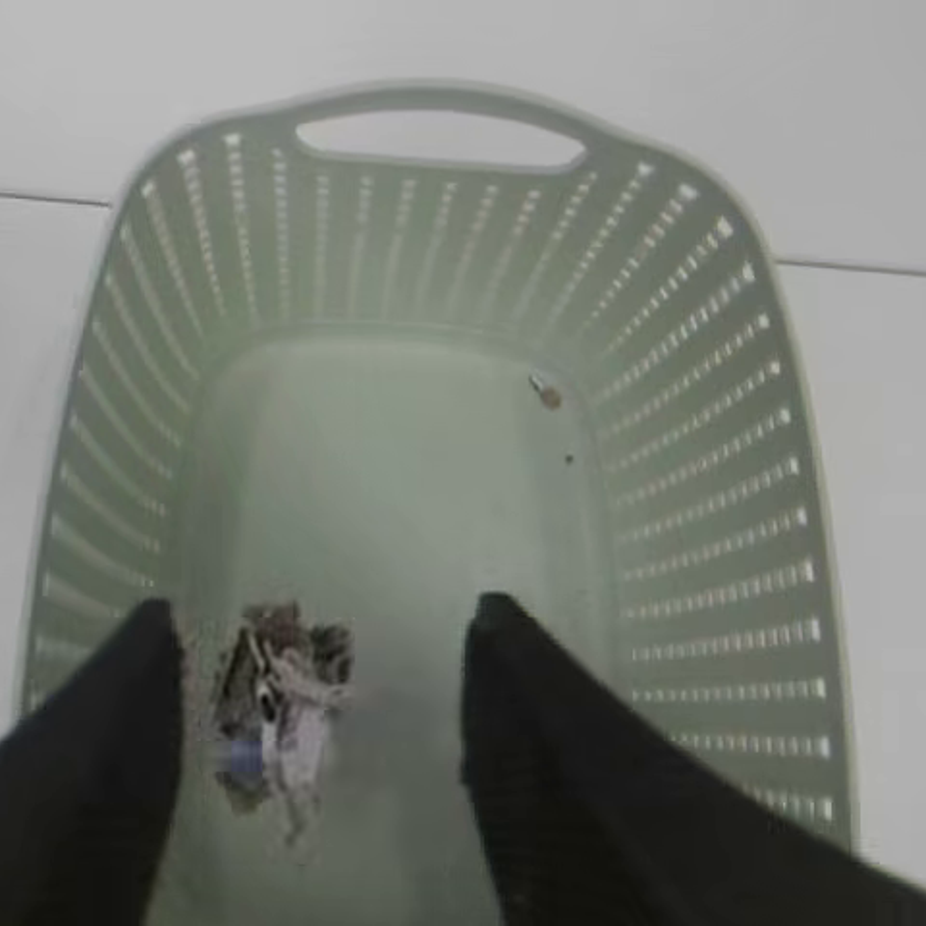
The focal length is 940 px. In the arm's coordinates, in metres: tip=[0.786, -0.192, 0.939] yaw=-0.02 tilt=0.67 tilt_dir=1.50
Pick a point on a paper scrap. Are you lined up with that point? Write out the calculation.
Paper scrap: at (278, 714)
Spot straight below the gripper: (291, 647)
Gap right in the image ≈ -0.003 m
Gap up in the image ≈ -0.018 m
Image right, in the arm's axes = (cos(yaw), sin(yaw)) = (cos(-0.02), sin(-0.02)) = (1.000, -0.020)
Image up, in the arm's axes = (-sin(yaw), cos(yaw)) = (0.020, 1.000)
Move = gap right × image right + gap up × image up = -0.003 × (1.000, -0.020) + (-0.018) × (0.020, 1.000) = (-0.003, -0.018) m
Goal = tip + move = (0.786, -0.192) + (-0.003, -0.018) = (0.783, -0.210) m
Distance to move = √((-0.003)² + (-0.018)²) = 0.018 m
Lined up (within 0.02 m)? 0.018 < 0.02, so yes
